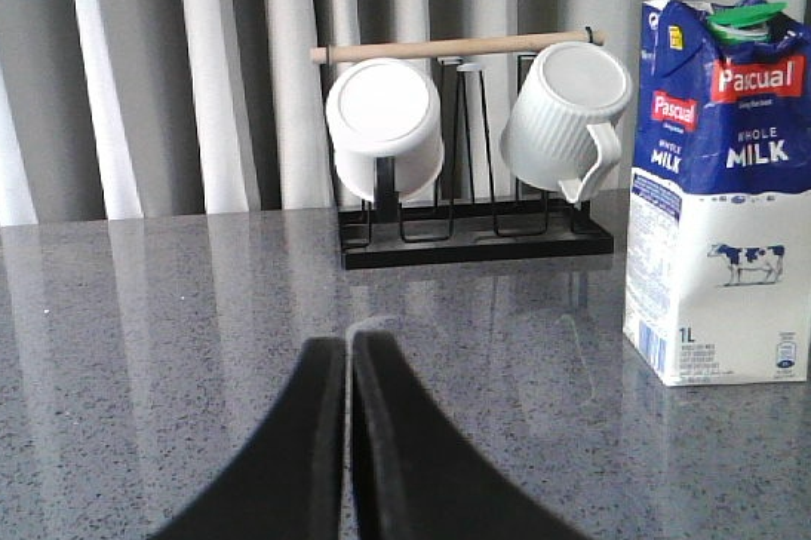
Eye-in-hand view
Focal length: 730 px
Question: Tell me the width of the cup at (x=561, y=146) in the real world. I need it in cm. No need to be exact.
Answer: Measured across, the cup at (x=561, y=146) comes to 8 cm.

